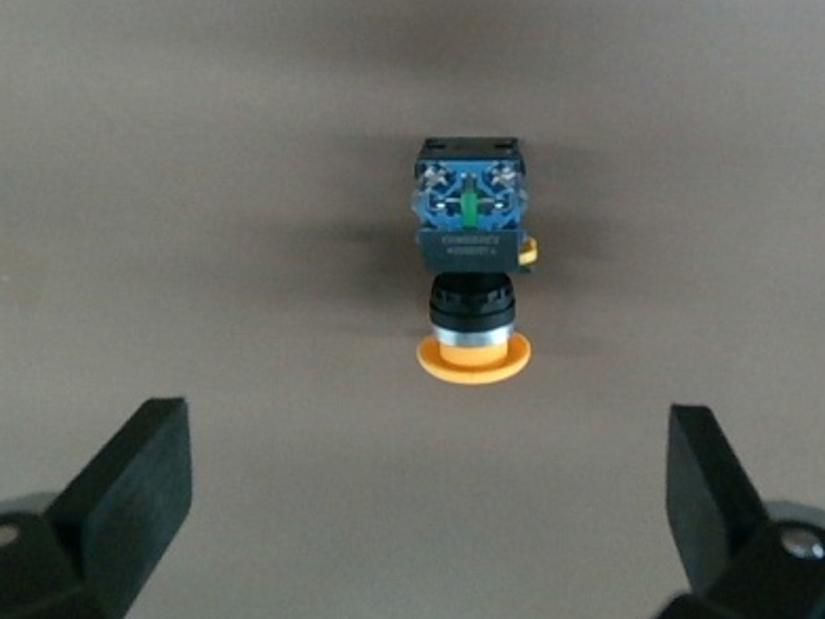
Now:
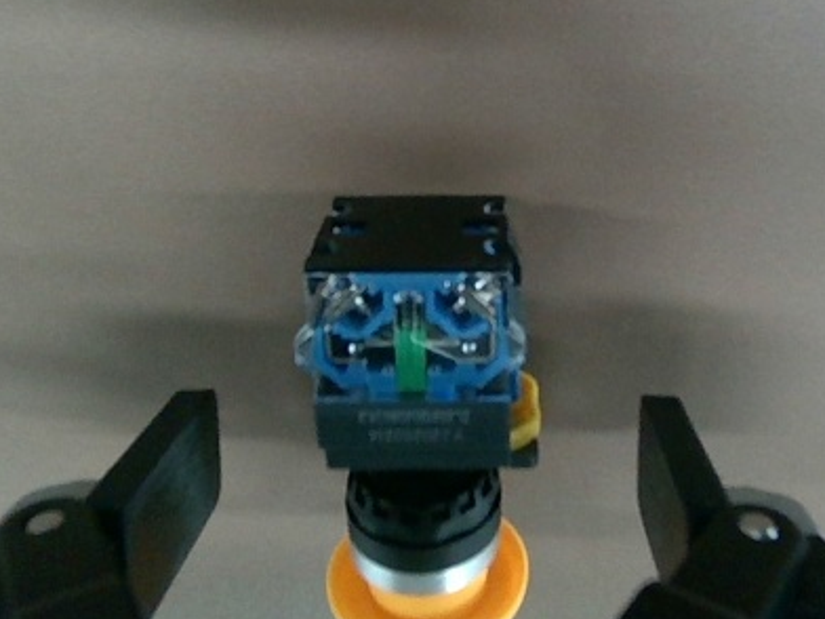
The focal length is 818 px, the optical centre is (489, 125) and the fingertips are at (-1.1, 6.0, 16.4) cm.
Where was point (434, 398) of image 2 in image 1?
[481, 230]
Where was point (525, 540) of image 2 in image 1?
[528, 340]
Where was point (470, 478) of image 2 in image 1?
[499, 283]
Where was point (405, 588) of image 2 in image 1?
[462, 342]
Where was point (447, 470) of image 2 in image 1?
[487, 273]
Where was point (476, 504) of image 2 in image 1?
[501, 298]
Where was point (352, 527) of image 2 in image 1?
[433, 314]
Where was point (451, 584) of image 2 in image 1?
[487, 341]
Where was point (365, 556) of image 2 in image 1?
[440, 327]
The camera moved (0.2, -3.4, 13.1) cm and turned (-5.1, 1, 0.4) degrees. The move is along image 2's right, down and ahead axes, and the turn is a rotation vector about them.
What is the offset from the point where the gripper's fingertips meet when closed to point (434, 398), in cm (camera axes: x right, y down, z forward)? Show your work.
Same point in image 1: (481, 230)
Lens distortion: small
Corrected for the turn = (481, 230) rotated by (5.1, -1, -0.4) degrees = (467, 157)
Shift in y = 157 - 398 = -241 px
Pixels from centre = 157 - 125 = 32 px
Depth = (focal length × move down - pixels from centre × move ahead) / shift = (818 × (-3.4) - 32 × 13.1) / (-241) = (-2781.2 - 419.2) / (-241) = -3200.4 / (-241) = 13.3 cm
Right of the camera = (x - centre x) × depth / focal length = (434 - 489) × 13.3 / 818 = -0.9 cm
Down from the camera = (y - centre y) × depth / focal length = (398 - 125) × 13.3 / 818 = 4.4 cm
From the fingertips = (right, down, depth) - fingertips = (-0.9, 4.4, 13.3) - (-1.1, 6.0, 16.4) = (0.2, -1.6, -3.1) cm
Between the fingers? no
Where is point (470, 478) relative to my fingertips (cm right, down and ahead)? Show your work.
Same point in image 1: (499, 283)
Lens distortion: small
Corrected for the turn = (499, 283) rotated by (5.1, -1, -0.4) degrees = (486, 209)
Shift in y = 209 - 478 = -269 px
Pixels from centre = 209 - 125 = 84 px
Depth = (focal length × move down - pixels from centre × move ahead) / shift = (818 × (-3.4) - 84 × 13.1) / (-269) = (-2781.2 - 1100.4) / (-269) = -3881.6 / (-269) = 14.4 cm
Right of the camera = (x - centre x) × depth / focal length = (470 - 489) × 14.4 / 818 = -0.3 cm
Down from the camera = (y - centre y) × depth / focal length = (478 - 125) × 14.4 / 818 = 6.2 cm
From the fingertips = (right, down, depth) - fingertips = (-0.3, 6.2, 14.4) - (-1.1, 6.0, 16.4) = (0.8, 0.2, -2.0) cm
Between the fingers? yes
